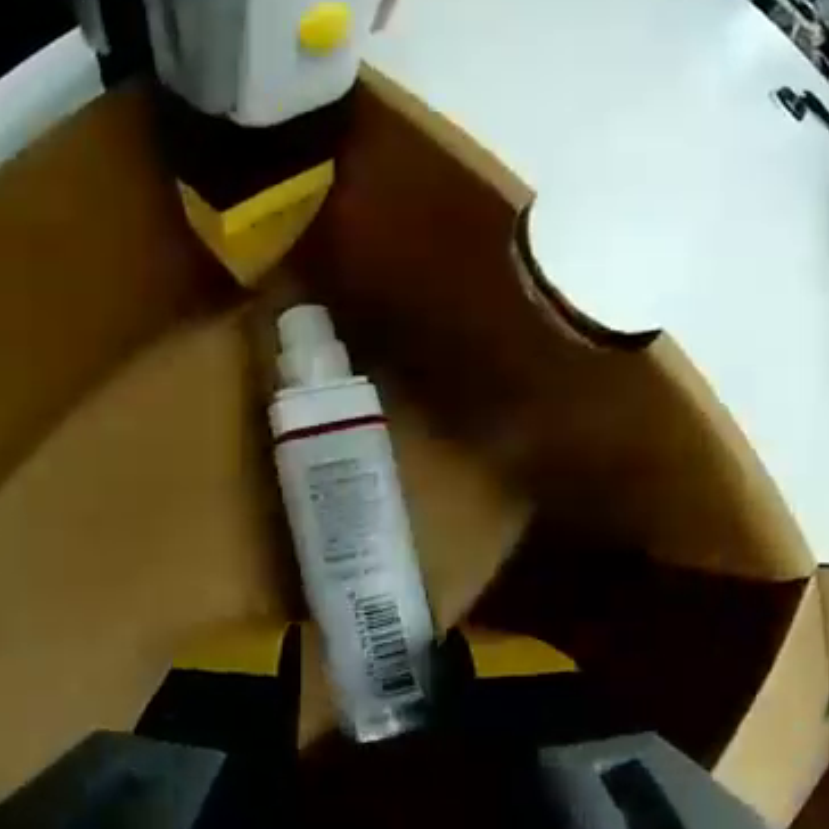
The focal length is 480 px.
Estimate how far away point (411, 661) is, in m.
0.11
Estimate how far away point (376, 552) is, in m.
0.12
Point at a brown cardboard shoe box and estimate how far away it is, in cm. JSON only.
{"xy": [17, 495], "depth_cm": 12.9}
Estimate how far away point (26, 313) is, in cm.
9.3
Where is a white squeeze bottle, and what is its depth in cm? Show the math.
Position in the image: (331, 438)
Edge pixels: (293, 533), (404, 507)
Span in pixels = sqrt((404 - 293)**2 + (533 - 507)**2) = 114 px
Real span ~ 2.9 cm
Depth = focal length * real span / span in pixels = 480 * 2.9 / 114 = 12.2 cm
